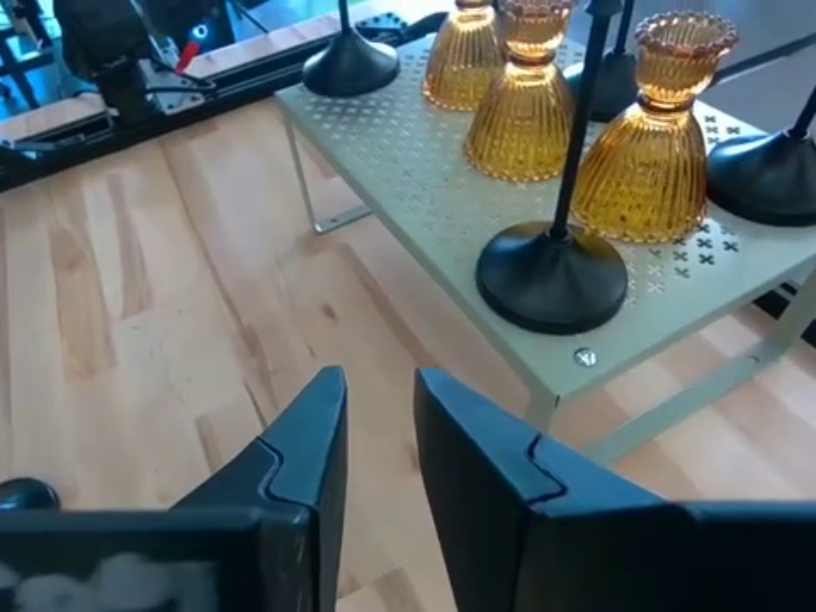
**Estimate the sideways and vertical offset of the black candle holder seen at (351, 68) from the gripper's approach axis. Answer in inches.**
0.1 to the left / 2.9 up

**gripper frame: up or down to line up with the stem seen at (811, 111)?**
up

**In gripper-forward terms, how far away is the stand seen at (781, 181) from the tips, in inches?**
6.9

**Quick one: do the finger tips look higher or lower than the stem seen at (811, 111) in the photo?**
lower

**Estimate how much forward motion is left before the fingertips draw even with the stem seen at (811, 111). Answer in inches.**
6.8

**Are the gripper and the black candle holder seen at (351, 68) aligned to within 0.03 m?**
nope

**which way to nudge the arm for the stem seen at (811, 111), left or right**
right

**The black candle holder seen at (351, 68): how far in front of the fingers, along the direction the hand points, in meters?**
0.340

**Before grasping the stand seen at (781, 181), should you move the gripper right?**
yep

